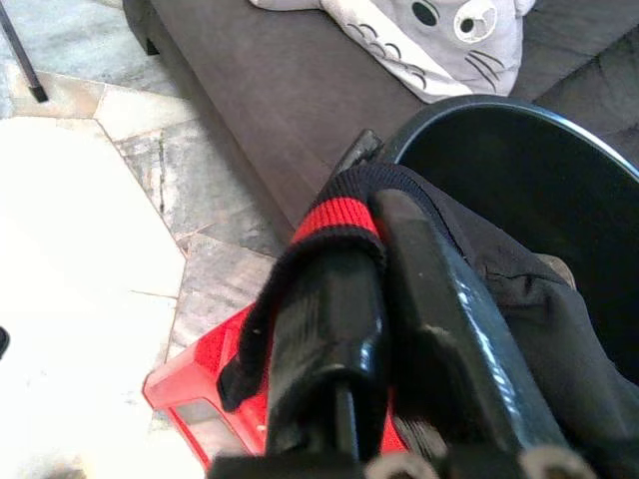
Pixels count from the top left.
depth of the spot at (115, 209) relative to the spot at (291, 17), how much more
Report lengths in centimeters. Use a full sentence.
The offset in depth of the spot at (115, 209) relative to the spot at (291, 17) is 19.8cm.
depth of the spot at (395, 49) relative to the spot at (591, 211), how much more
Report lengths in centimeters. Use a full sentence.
The offset in depth of the spot at (395, 49) relative to the spot at (591, 211) is 32.7cm.
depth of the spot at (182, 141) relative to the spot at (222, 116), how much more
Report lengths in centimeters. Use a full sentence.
The offset in depth of the spot at (182, 141) relative to the spot at (222, 116) is 22.5cm.
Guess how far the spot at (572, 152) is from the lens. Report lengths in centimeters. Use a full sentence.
From the viewpoint of this photo, the spot at (572, 152) is 30.8cm away.
